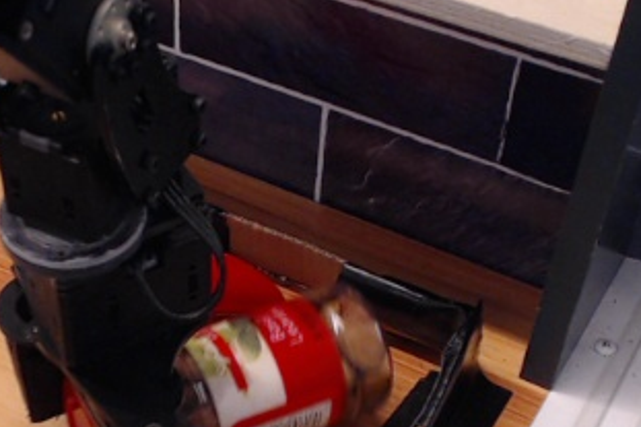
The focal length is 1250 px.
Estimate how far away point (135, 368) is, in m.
0.351
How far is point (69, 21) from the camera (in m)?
0.254
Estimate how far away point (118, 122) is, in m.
0.282
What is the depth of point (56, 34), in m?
0.251
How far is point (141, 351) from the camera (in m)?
0.355
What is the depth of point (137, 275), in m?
0.335
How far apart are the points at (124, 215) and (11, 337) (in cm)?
9.0
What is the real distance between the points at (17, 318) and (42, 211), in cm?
7.9
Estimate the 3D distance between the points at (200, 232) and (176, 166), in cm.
2.2
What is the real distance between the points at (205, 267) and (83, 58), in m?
0.096
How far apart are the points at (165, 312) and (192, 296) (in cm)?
0.9
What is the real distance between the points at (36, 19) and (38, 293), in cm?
11.9
